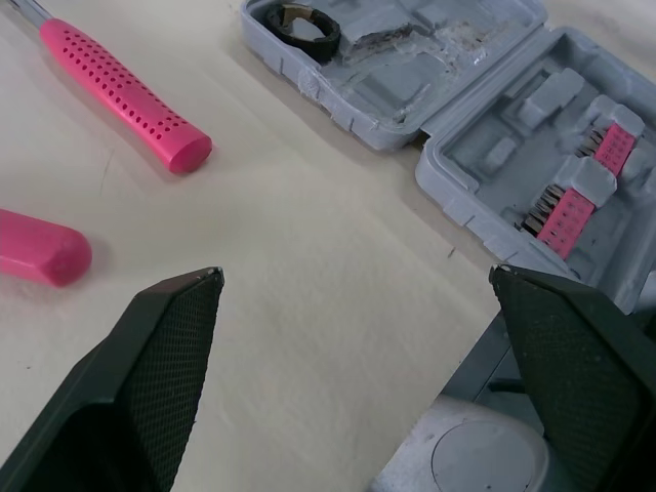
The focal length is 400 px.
**Question:** What's the distance to the point at (315,160) from the camera position?
**Answer:** about 0.201 meters

**Question:** Who's farther from the camera here, the point at (135,338) or the point at (345,472)?
**Answer:** the point at (345,472)

**Question:** please estimate depth for the point at (511,230)
**Answer:** about 0.184 meters

**Question:** i need the depth for the point at (450,306)
**Answer:** about 0.180 meters

**Question:** I need to know if the point at (157,342) is closer than 0.04 meters to the camera.
**Answer:** no

**Question:** Depth estimate for the point at (154,335), please.
**Answer:** about 0.066 meters

